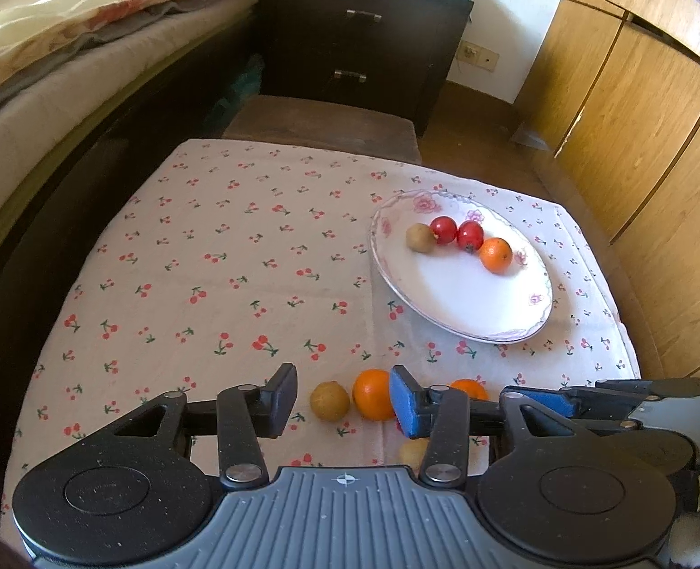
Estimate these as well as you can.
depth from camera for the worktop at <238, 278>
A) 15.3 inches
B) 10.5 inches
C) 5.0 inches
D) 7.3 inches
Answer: B
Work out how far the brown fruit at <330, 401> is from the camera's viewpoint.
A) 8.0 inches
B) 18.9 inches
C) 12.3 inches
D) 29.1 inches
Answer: A
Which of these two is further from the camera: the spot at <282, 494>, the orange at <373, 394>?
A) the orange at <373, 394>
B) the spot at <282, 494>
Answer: A
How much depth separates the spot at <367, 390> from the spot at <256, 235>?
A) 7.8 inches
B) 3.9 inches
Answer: B
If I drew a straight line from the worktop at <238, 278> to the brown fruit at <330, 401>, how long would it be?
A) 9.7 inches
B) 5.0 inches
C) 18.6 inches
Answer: B
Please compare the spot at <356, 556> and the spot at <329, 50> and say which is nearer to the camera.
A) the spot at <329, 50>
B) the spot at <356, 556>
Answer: B
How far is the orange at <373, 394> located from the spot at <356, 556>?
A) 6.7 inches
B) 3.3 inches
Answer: A
